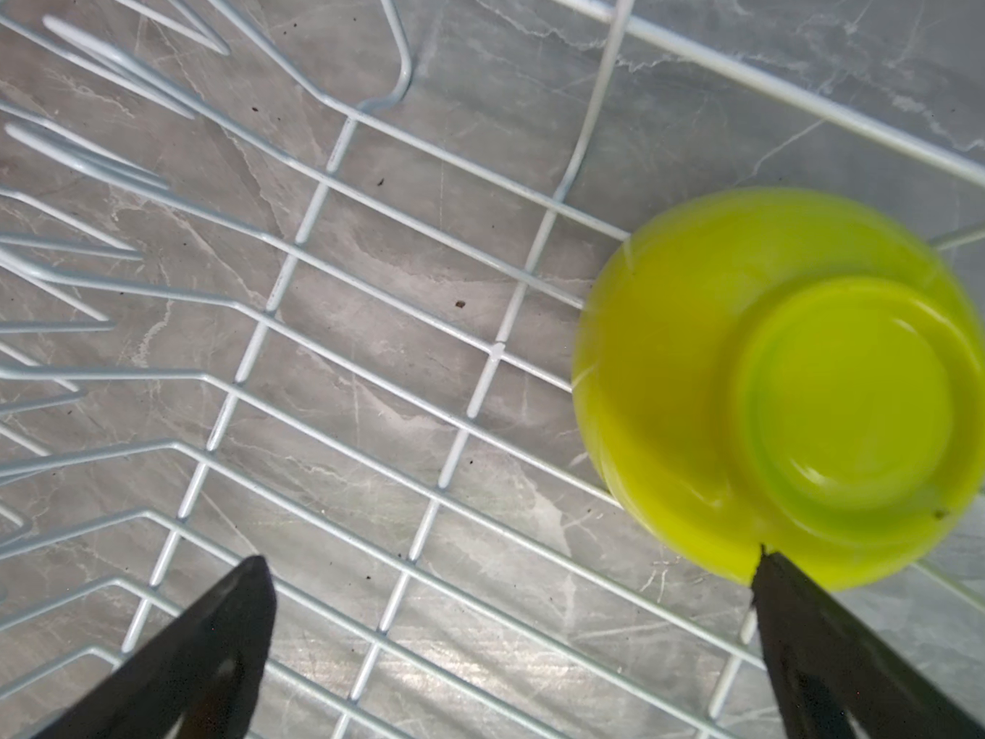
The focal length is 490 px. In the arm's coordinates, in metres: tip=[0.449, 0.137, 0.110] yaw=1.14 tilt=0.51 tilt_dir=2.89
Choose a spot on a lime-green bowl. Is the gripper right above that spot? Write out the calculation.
Lime-green bowl: pixel (787, 390)
Where the gripper would land: (531, 450)
Offset right in the image ≈ 0.058 m
Offset up in the image ≈ 0.033 m
Image right, in the arm's axes = (cos(yaw), sin(yaw)) = (cos(1.14), sin(1.14)) = (0.418, 0.909)
Image up, in the arm's axes = (-sin(yaw), cos(yaw)) = (-0.909, 0.418)
Move = offset right × image right + offset up × image up = 0.058 × (0.418, 0.909) + 0.033 × (-0.909, 0.418) = (-0.006, 0.067) m
Goal = tip + move = (0.449, 0.137) + (-0.006, 0.067) = (0.443, 0.204) m
Length of the move = √((-0.006)² + 0.067²) = 0.067 m
Lined up (within 0.02 m)? 0.067 ≥ 0.02, so no
